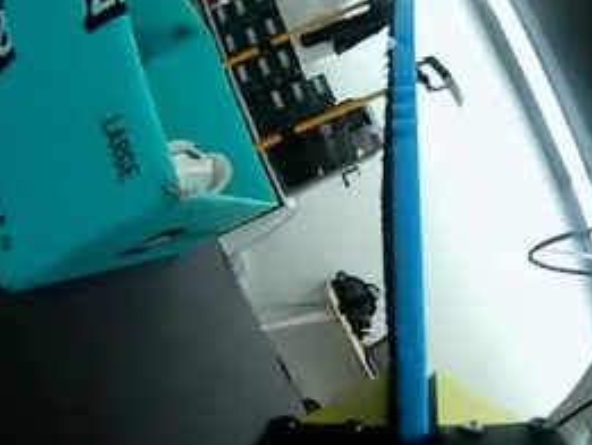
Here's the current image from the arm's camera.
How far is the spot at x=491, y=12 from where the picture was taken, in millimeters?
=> 3018 mm
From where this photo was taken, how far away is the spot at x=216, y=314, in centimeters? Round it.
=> 70 cm
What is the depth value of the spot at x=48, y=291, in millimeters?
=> 335 mm
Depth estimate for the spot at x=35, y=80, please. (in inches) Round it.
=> 11 in
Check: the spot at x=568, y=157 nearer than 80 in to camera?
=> No
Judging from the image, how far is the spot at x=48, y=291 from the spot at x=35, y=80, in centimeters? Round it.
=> 16 cm
